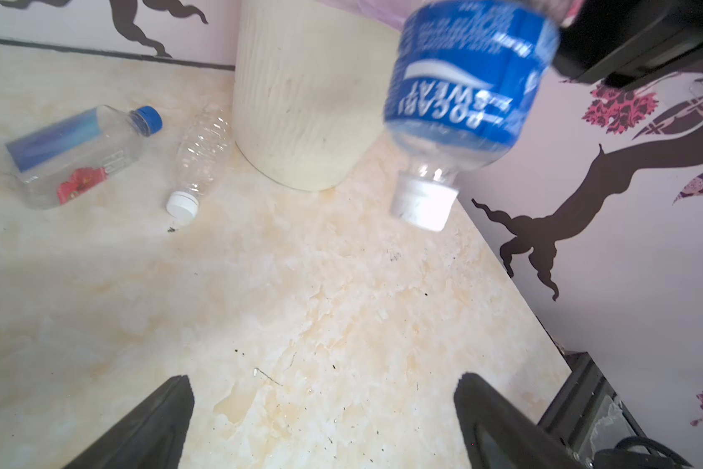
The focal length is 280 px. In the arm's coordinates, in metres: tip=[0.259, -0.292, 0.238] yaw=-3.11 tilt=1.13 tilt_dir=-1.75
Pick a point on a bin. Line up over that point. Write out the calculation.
Bin: pixel (299, 101)
Where the gripper would land: (224, 426)
Error right in the image ≈ 0.007 m
Error up in the image ≈ 0.288 m
Image right, in the arm's axes = (cos(yaw), sin(yaw)) = (cos(-3.11), sin(-3.11)) = (-1.000, -0.032)
Image up, in the arm's axes = (-sin(yaw), cos(yaw)) = (0.032, -1.000)
Move = error right × image right + error up × image up = 0.007 × (-1.000, -0.032) + 0.288 × (0.032, -1.000) = (0.002, -0.288) m
New position = tip + move = (0.259, -0.292) + (0.002, -0.288) = (0.261, -0.580) m
Distance to move = √(0.002² + (-0.288)²) = 0.288 m
Lined up before the move (within 0.02 m)? 0.288 ≥ 0.02, so no
